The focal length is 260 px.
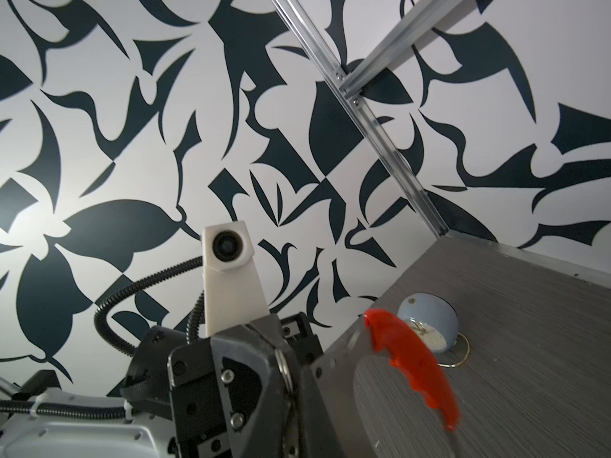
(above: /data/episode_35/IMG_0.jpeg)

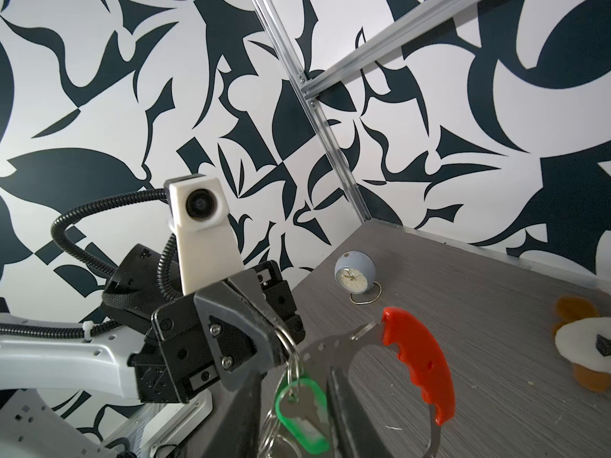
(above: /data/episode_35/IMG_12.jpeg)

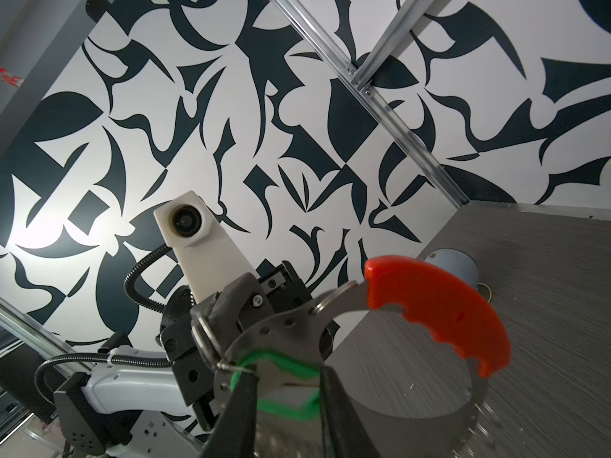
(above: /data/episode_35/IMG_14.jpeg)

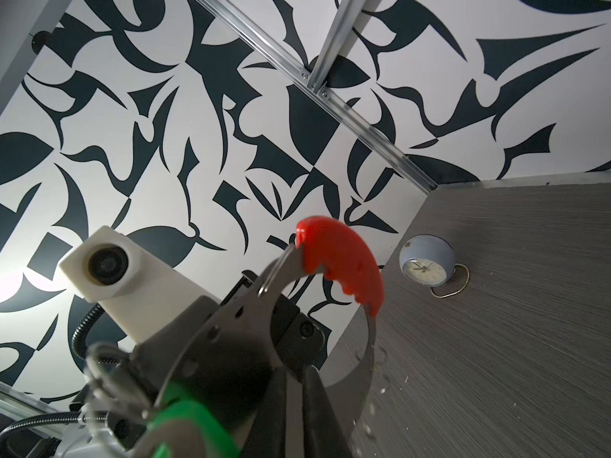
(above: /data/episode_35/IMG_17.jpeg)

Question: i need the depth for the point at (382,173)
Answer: roughly 0.735 m

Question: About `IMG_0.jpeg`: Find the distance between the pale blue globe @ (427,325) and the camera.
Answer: roughly 0.396 m

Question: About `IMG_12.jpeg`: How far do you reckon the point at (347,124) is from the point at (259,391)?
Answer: roughly 0.677 m

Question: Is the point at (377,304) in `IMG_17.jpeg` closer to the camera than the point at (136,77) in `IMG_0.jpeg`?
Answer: yep

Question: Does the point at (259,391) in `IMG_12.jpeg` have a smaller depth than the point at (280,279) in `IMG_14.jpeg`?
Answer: yep

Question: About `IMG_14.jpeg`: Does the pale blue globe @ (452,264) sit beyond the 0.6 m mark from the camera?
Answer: nope

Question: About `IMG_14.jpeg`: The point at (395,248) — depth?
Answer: roughly 0.752 m

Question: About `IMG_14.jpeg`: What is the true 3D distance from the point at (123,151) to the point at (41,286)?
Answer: roughly 0.405 m

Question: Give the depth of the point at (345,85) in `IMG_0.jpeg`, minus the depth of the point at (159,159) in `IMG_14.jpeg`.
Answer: -0.100 m

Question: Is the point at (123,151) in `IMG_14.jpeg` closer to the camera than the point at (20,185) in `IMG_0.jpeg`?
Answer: nope

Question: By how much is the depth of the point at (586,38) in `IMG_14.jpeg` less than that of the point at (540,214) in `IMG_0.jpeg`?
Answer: 0.114 m

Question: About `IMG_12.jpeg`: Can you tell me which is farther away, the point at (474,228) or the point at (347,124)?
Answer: the point at (347,124)

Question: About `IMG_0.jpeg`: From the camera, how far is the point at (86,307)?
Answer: roughly 0.577 m

